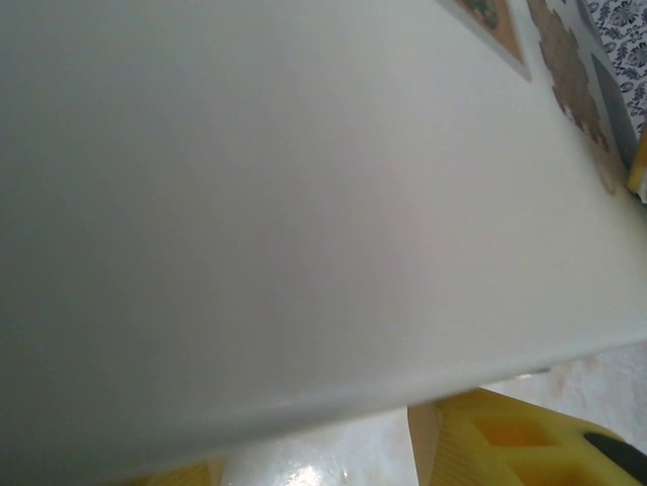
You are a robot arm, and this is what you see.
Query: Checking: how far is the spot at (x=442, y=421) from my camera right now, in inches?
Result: Approximately 2.7 in.
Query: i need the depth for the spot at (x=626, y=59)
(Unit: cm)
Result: Estimated at 53.1 cm.
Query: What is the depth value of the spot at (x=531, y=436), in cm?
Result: 6.7 cm from the camera.
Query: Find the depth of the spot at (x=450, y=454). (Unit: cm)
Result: Roughly 6.5 cm from the viewpoint.
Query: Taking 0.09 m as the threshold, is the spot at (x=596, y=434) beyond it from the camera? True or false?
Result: False
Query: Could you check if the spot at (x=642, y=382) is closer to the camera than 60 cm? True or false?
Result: True
